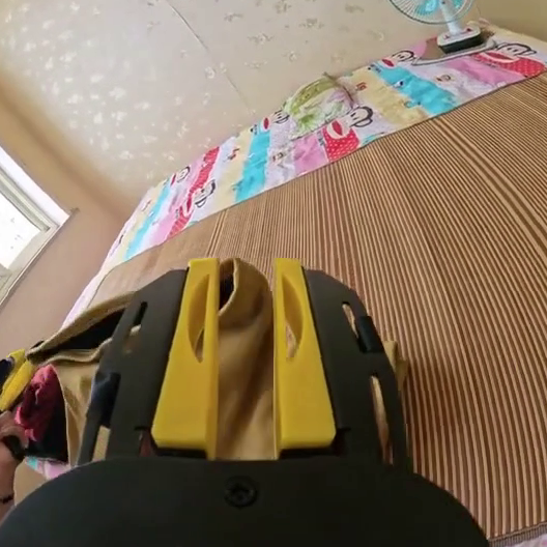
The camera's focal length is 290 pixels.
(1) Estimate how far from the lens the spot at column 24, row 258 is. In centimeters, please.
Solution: 171.0 cm
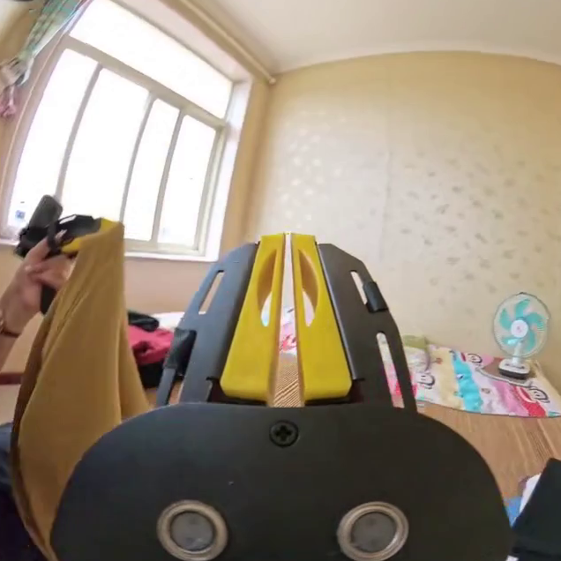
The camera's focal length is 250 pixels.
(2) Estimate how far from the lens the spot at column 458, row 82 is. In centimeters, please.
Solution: 148.1 cm
